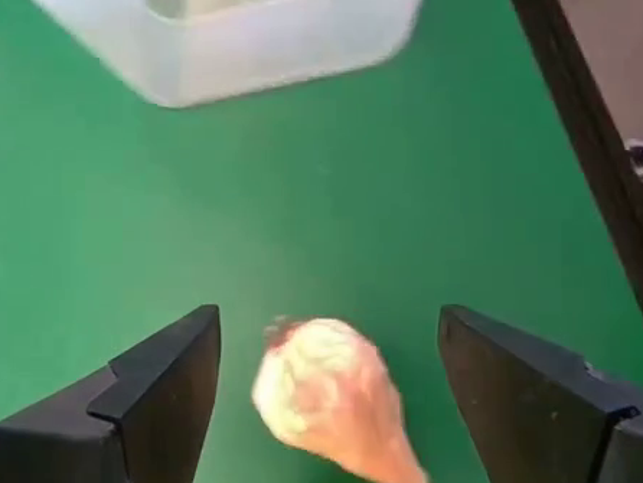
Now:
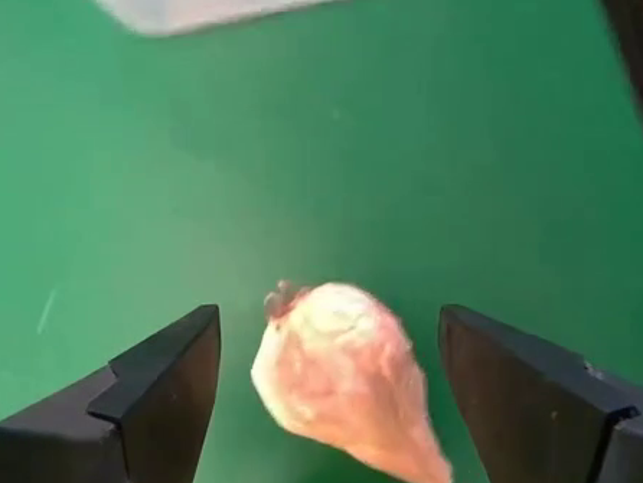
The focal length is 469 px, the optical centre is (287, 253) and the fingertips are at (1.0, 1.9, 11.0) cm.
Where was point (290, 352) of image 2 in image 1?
[284, 375]
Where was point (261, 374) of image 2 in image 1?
[259, 393]
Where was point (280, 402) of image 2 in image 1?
[275, 417]
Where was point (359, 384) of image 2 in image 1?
[343, 401]
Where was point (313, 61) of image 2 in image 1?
[305, 127]
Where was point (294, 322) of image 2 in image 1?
[288, 350]
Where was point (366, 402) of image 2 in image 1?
[350, 417]
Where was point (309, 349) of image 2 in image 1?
[300, 373]
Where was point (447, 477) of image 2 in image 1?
out of view
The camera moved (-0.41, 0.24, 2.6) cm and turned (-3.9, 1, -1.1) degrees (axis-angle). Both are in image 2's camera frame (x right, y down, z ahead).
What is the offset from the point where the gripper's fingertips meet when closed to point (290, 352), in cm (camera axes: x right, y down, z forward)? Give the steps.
In image 1: (284, 375)
Lens distortion: small
Without the rotation = (284, 375) rotated by (3.9, -1, 1.1) degrees = (274, 341)
Disparity in x = 274 - 290 = -16 px
Pixels from centre = 274 - 287 = -13 px
Depth = (focal length · move right - pixels from centre · move ahead) / disparity = (469 · (-0.41) - (-13) · 2.6) / (-16) = (-192.29 - (-33.8)) / (-16) = -158.49 / (-16) = 9.9 cm
Right of the camera = (x - centre x) · depth / focal length = (290 - 287) · 9.9 / 469 = 0.1 cm
Down from the camera = (y - centre y) · depth / focal length = (352 - 253) · 9.9 / 469 = 2.1 cm
From the fingertips = (right, down, depth) - fingertips = (0.1, 2.1, 9.9) - (1.0, 1.9, 11.0) = (-0.9, 0.2, -1.1) cm
Between the fingers? yes
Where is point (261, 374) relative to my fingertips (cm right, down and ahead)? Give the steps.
In image 1: (259, 393)
Lens distortion: small, but the shift is too small to rely on once the turn is undone
Depth ≈ 11.4 cm
Right of the camera = (x - centre x) · depth / focal length = (261 - 287) · 11.4 / 469 = -0.6 cm
Down from the camera = (y - centre y) · depth / focal length = (374 - 253) · 11.4 / 469 = 2.9 cm
From the fingertips = (right, down, depth) - fingertips = (-0.6, 2.9, 11.4) - (1.0, 1.9, 11.0) = (-1.6, 1.0, 0.4) cm
Between the fingers? maybe
